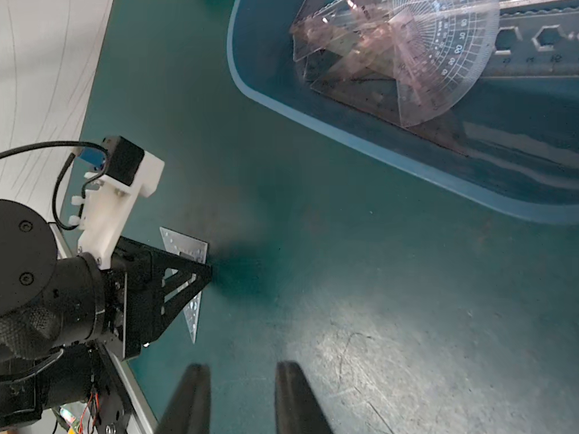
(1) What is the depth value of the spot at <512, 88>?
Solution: 21.4 cm.
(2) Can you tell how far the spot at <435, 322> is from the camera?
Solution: 23.5 cm.
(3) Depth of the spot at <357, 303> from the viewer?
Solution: 26.4 cm.
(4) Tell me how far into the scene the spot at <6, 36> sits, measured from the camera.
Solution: 49.1 cm.
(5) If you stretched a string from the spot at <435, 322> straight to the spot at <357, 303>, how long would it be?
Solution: 4.7 cm.
